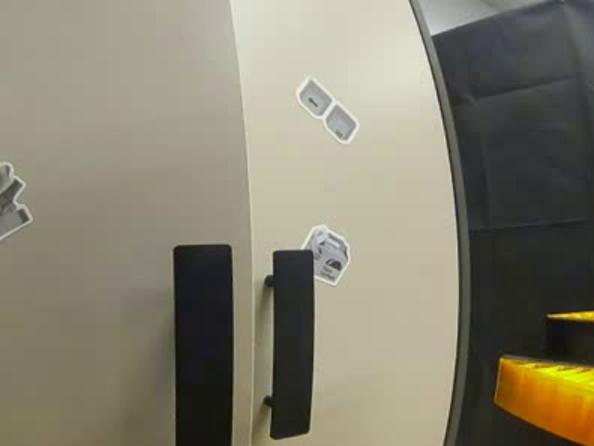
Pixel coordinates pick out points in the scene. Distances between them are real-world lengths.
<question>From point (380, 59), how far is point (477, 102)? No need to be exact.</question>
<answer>~84 centimetres</answer>
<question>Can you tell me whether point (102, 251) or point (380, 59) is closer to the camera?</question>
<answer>point (102, 251)</answer>
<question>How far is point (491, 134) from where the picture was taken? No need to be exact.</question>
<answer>~114 centimetres</answer>
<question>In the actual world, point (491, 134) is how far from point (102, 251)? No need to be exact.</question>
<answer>~112 centimetres</answer>
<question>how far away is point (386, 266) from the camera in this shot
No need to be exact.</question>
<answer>~41 centimetres</answer>
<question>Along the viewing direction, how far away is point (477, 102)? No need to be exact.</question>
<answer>~117 centimetres</answer>
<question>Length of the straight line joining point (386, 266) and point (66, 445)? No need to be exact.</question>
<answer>~29 centimetres</answer>
